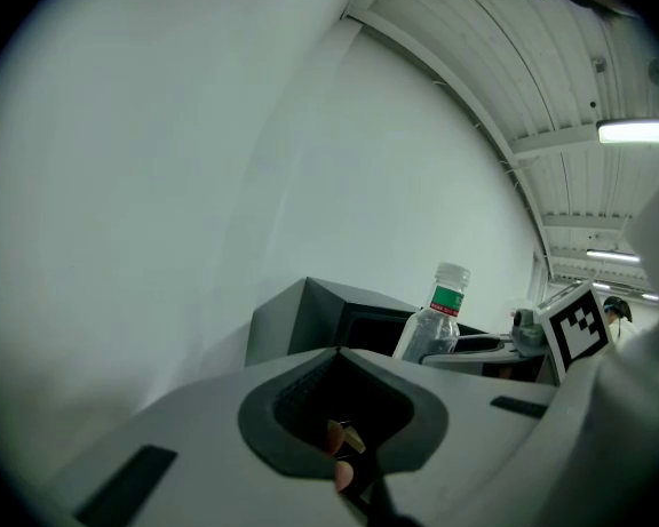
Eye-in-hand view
lens-to-spot at (x=493, y=271) distance (m):
1.258
the spot at (x=259, y=134) depth value (m):
0.511
distant one of the spot at (x=197, y=240), the spot at (x=248, y=310):
spot at (x=248, y=310)
measured distance the spot at (x=330, y=126) to the spot at (x=493, y=271) (m):
1.795
the spot at (x=330, y=126)/the spot at (x=302, y=111) closer to camera:
spot at (x=302, y=111)
d(the spot at (x=197, y=240), the spot at (x=288, y=341)) (m):
0.519
the spot at (x=288, y=341) depth estimate (m):
0.690
